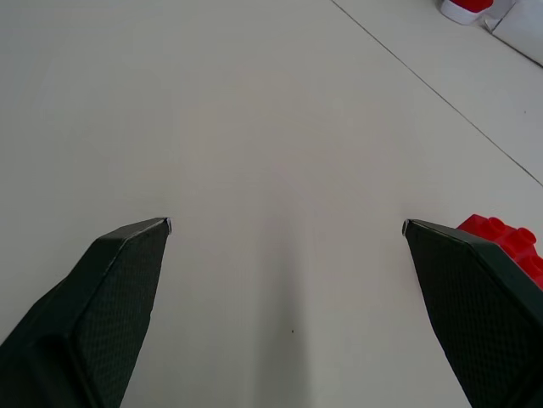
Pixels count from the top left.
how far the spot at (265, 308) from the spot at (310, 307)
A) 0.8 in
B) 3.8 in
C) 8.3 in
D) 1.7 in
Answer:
A
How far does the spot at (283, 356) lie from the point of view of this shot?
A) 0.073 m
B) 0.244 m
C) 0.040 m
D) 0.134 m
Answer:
D
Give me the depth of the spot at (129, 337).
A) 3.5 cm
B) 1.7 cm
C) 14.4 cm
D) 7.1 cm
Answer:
D
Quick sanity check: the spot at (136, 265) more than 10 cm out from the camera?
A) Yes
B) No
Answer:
B
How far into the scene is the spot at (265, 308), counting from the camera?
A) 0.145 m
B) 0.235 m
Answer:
A
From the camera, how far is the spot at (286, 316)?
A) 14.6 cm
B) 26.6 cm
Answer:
A
